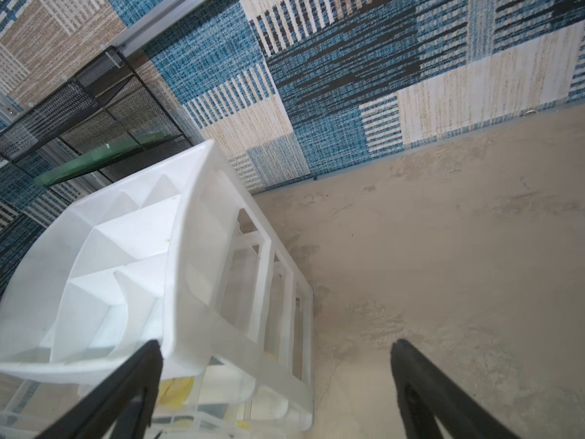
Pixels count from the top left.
Tell me the distance from the viewpoint to point column 346, row 310. In inches, please.
I'd say 14.1 inches.
Given point column 402, row 237 and point column 560, row 100, return the one farther from the camera.
point column 560, row 100
Give me the range from the camera to point column 176, row 22. In inches, please.
It's about 16.8 inches away.
What is the depth value of point column 472, row 45 (inches)?
Point column 472, row 45 sits about 16.6 inches away.
What depth does the camera see point column 71, row 45 at (inches)?
I'd say 18.1 inches.
Depth reading at point column 454, row 99 (inches)?
Looks like 18.9 inches.
What's the straight distance from point column 472, row 45 over to point column 454, row 99 (inches)?
~3.2 inches
